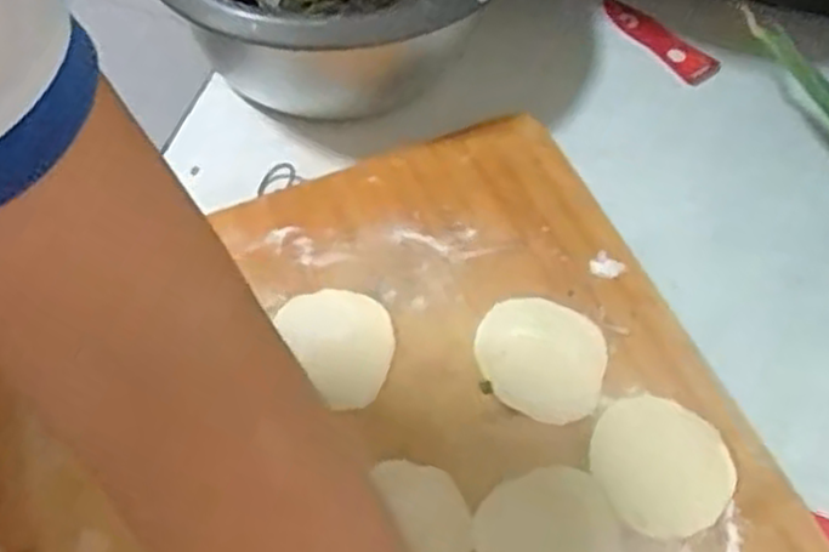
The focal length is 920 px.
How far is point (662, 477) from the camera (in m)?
0.456
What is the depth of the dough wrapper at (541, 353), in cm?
49.7
